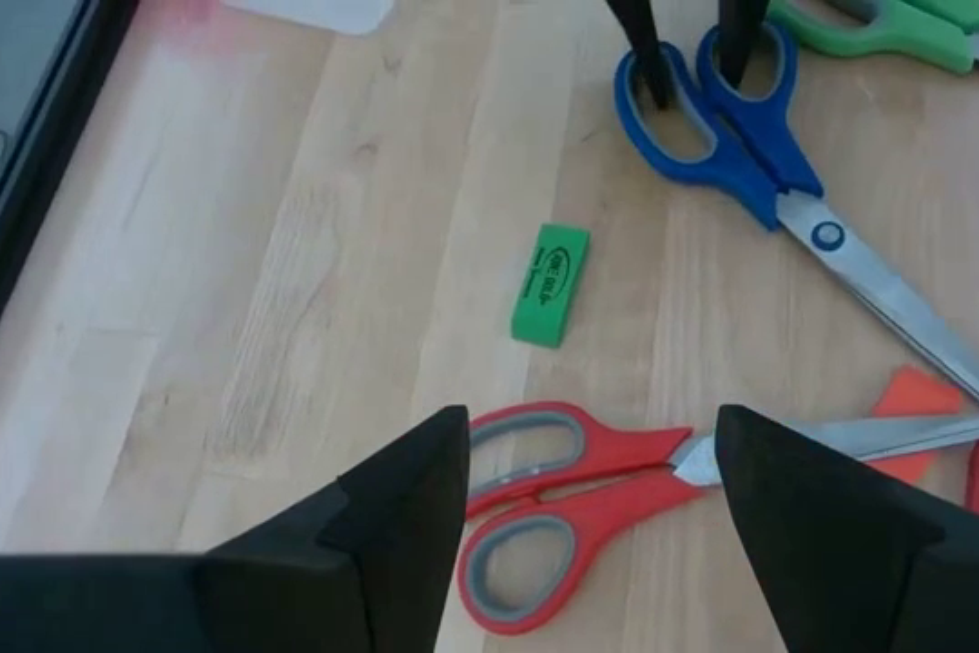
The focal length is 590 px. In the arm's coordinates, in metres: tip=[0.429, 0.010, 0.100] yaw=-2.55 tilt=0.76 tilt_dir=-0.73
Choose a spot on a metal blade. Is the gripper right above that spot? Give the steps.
Metal blade: at (874, 283)
Where the gripper would land: (639, 491)
Error right in the picture ≈ 0.084 m
Error up in the picture ≈ 0.066 m
Picture right, in the arm's axes = (cos(yaw), sin(yaw)) = (cos(-2.55), sin(-2.55)) = (-0.830, -0.558)
Picture up, in the arm's axes = (-sin(yaw), cos(yaw)) = (0.558, -0.830)
Move = error right × picture right + error up × picture up = 0.084 × (-0.830, -0.558) + 0.066 × (0.558, -0.830) = (-0.033, -0.102) m
New position = tip + move = (0.429, 0.010) + (-0.033, -0.102) = (0.396, -0.092) m
Distance to move = √((-0.033)² + (-0.102)²) = 0.107 m
Lined up (within 0.02 m)? 0.107 ≥ 0.02, so no
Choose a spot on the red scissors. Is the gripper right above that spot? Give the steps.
Red scissors: at (669, 456)
Where the gripper would land: (639, 491)
Error right in the picture ≈ 0.010 m
Error up in the picture ≈ 0.011 m
Picture right, in the arm's axes = (cos(yaw), sin(yaw)) = (cos(-2.55), sin(-2.55)) = (-0.830, -0.558)
Picture up, in the arm's axes = (-sin(yaw), cos(yaw)) = (0.558, -0.830)
Move = error right × picture right + error up × picture up = 0.010 × (-0.830, -0.558) + 0.011 × (0.558, -0.830) = (-0.002, -0.015) m
New position = tip + move = (0.429, 0.010) + (-0.002, -0.015) = (0.427, -0.005) m
Distance to move = √((-0.002)² + (-0.015)²) = 0.015 m
Lined up (within 0.02 m)? 0.015 < 0.02, so yes
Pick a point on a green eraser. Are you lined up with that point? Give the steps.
Green eraser: at (561, 247)
Where the gripper would land: (639, 491)
Error right in the picture ≈ -0.024 m
Error up in the picture ≈ 0.095 m
Picture right, in the arm's axes = (cos(yaw), sin(yaw)) = (cos(-2.55), sin(-2.55)) = (-0.830, -0.558)
Picture up, in the arm's axes = (-sin(yaw), cos(yaw)) = (0.558, -0.830)
Move = error right × picture right + error up × picture up = -0.024 × (-0.830, -0.558) + 0.095 × (0.558, -0.830) = (0.073, -0.065) m
New position = tip + move = (0.429, 0.010) + (0.073, -0.065) = (0.502, -0.055) m
Distance to move = √(0.073² + (-0.065)²) = 0.098 m
Lined up (within 0.02 m)? 0.098 ≥ 0.02, so no
